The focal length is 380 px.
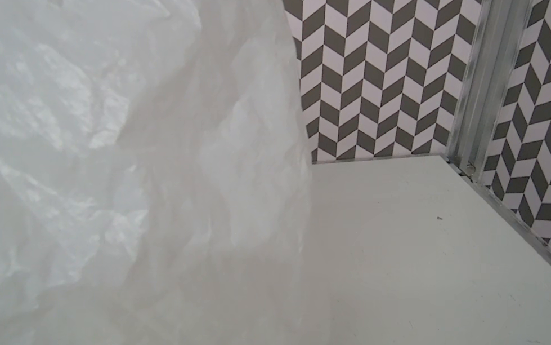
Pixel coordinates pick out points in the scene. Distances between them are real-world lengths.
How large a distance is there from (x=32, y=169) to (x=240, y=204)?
56mm

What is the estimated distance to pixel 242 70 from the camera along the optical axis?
4.26 inches

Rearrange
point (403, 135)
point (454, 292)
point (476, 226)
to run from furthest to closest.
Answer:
point (403, 135)
point (476, 226)
point (454, 292)

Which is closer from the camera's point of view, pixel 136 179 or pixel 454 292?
pixel 136 179

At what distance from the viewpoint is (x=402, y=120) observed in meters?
0.50

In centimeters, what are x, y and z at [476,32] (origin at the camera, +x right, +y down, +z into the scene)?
(20.8, -14.0, 45.5)

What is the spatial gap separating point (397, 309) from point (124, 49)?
0.944ft

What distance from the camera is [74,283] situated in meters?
0.08

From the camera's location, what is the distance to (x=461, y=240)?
395mm

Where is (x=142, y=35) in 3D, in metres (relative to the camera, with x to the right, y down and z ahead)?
(-0.033, -0.031, 0.089)

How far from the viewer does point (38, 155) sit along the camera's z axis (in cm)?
8.1

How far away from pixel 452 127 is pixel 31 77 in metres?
0.51

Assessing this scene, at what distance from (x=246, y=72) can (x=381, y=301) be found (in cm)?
25.8

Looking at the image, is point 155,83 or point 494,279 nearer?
point 155,83

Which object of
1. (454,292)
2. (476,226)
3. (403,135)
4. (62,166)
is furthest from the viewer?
(403,135)

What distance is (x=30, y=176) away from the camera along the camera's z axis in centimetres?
8.1

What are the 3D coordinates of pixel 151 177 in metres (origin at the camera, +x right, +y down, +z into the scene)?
(-0.031, 0.001, 0.090)

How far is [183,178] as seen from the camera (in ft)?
0.32

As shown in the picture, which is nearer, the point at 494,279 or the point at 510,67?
the point at 494,279

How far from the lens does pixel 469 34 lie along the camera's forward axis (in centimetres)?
45.7

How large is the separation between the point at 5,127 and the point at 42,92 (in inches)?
0.45

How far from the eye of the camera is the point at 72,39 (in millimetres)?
83

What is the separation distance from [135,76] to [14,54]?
0.03m
